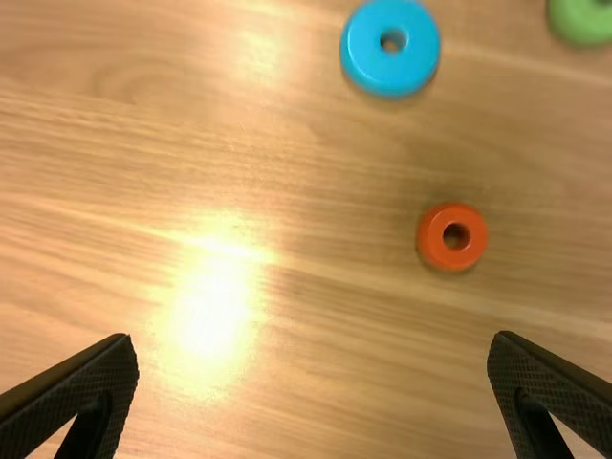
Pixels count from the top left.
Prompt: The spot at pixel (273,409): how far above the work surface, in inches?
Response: approximately 0 in

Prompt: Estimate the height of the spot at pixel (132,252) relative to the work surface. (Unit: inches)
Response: approximately 0 in

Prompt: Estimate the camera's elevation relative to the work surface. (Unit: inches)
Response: approximately 10 in

